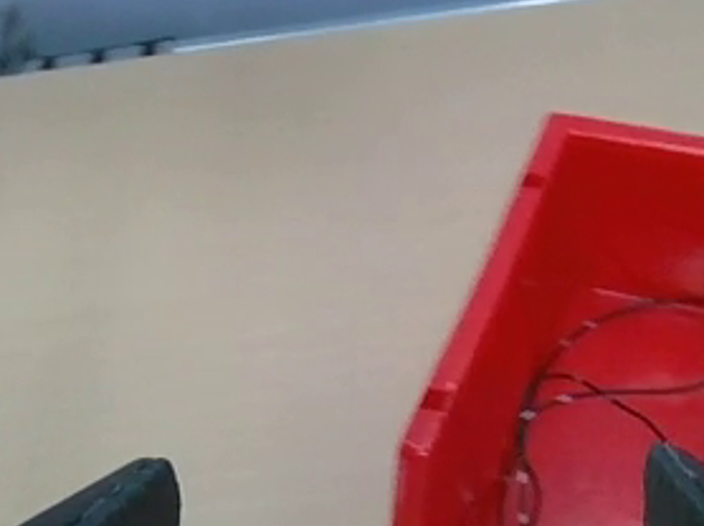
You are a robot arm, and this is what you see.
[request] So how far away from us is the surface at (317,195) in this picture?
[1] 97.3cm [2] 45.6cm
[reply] 2
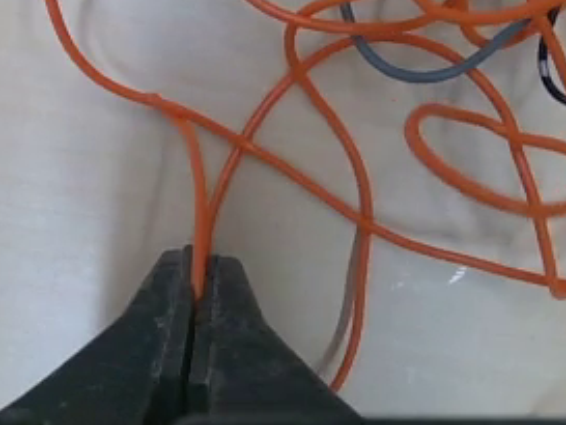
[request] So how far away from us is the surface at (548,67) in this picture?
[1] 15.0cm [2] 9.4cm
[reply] 1
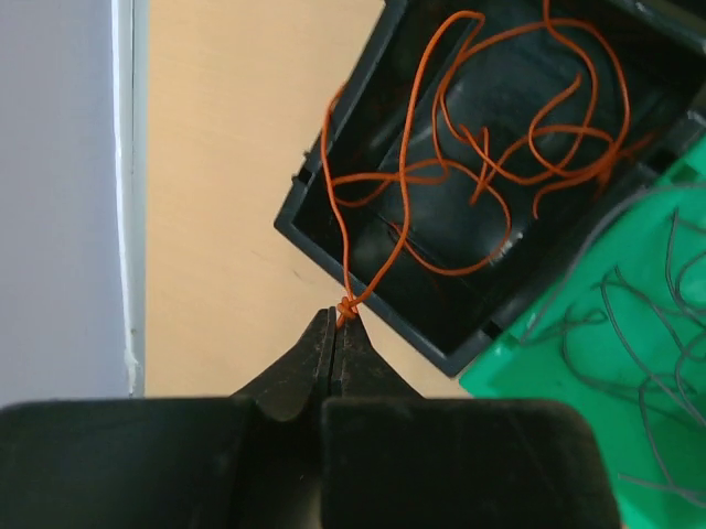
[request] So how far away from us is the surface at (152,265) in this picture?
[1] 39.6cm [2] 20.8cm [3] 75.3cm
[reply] 1
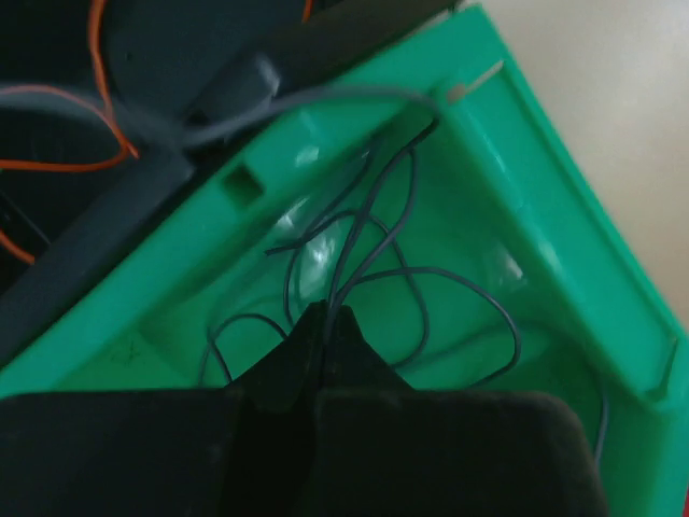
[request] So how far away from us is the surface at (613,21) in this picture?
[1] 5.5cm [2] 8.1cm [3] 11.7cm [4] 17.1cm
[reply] 3
